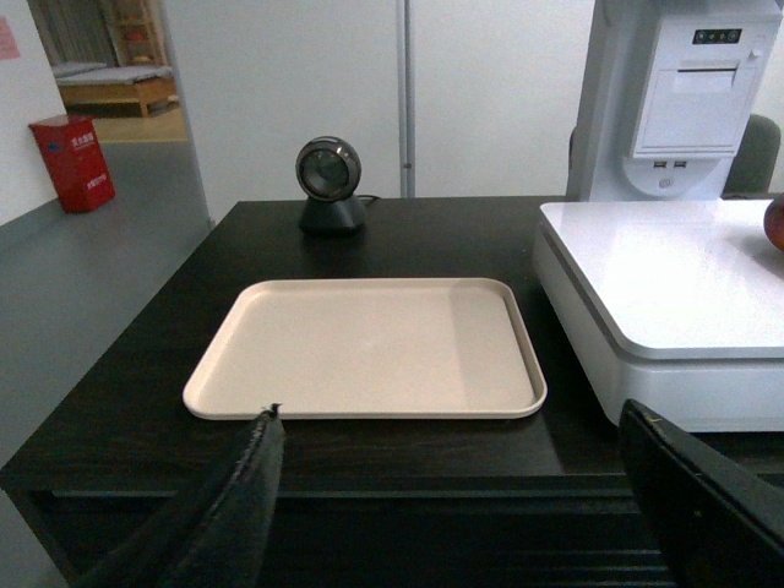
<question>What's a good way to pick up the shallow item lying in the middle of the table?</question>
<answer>Grip it by the raised rim and keep it level.</answer>
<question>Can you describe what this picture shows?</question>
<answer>An empty beige tray sits on a dark table in front of a round black device on a stand, with a white machine with a flat top on the right, a red box on the floor to the left, and dark gripper fingers at the bottom edge.</answer>
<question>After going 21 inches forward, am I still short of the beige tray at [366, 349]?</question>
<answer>no</answer>
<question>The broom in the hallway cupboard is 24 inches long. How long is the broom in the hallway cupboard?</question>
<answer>The broom is 24 inches long.</answer>
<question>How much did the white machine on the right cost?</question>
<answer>Can't tell from the photo.</answer>
